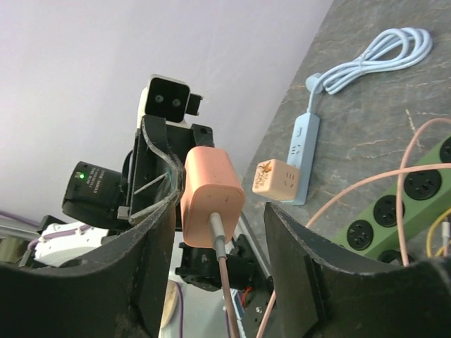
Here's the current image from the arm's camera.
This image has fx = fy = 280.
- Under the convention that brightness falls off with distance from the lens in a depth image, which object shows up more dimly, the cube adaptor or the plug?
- The cube adaptor.
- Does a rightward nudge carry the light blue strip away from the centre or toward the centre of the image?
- Away from the centre.
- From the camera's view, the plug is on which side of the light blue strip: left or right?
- Left.
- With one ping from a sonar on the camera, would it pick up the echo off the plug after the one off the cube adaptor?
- No.
